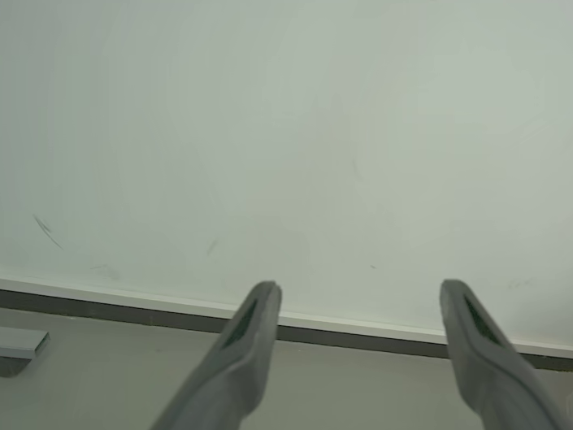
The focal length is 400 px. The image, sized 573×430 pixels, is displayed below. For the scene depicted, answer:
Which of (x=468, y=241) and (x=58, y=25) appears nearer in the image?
(x=58, y=25)

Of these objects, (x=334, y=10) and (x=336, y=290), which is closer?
(x=334, y=10)

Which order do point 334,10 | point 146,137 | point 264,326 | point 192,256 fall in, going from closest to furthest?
1. point 264,326
2. point 334,10
3. point 146,137
4. point 192,256

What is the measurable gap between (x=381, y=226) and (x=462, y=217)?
0.138m

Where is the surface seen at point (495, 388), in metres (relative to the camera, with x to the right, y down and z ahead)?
(0.039, 0.033, 0.066)

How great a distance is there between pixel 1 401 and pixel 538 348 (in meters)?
0.951

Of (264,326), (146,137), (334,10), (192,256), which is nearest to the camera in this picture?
(264,326)

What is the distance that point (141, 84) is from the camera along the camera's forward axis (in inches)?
23.08

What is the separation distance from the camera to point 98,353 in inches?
27.60

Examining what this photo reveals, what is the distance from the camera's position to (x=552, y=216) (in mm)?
614

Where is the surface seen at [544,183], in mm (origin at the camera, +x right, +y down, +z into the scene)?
(417, -55, 593)

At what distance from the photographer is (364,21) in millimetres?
526

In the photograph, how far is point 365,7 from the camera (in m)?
0.519

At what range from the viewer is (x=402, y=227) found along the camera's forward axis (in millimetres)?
647

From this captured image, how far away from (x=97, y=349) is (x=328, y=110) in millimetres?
554

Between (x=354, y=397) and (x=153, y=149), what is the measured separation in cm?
52.2

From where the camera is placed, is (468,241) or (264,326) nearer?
(264,326)

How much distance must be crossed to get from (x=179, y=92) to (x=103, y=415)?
481 millimetres

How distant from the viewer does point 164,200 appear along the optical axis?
659 millimetres

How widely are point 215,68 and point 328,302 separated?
1.393 ft

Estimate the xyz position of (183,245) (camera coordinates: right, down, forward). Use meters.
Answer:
(-0.168, 0.053, 0.692)

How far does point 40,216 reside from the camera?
68.7cm

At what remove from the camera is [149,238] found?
0.691 meters
